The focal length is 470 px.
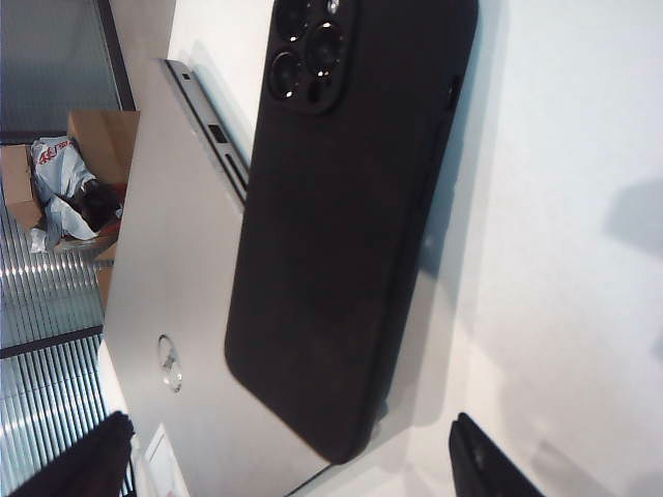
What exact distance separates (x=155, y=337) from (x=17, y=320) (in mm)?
2041

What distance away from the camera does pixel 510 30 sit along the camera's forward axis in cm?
12.4

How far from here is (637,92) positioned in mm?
103

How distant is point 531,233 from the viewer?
128mm

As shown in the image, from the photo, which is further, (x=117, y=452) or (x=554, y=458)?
(x=554, y=458)

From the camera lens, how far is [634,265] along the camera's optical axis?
109mm

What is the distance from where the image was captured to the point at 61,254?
2.120 metres

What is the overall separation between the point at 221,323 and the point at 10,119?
2432 mm

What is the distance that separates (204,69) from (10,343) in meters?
2.160

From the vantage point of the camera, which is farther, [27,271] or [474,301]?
[27,271]

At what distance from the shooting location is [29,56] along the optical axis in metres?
2.236

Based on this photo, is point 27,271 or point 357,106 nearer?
point 357,106

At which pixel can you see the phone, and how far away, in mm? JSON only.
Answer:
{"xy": [342, 216], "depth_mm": 159}

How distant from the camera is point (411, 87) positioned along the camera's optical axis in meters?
0.137

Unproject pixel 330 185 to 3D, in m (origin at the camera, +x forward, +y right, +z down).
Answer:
(0.161, -0.002, -0.021)

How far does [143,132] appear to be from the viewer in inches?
11.52

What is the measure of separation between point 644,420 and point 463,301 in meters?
0.056

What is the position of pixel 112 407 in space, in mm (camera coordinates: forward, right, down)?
(594, -282, 201)
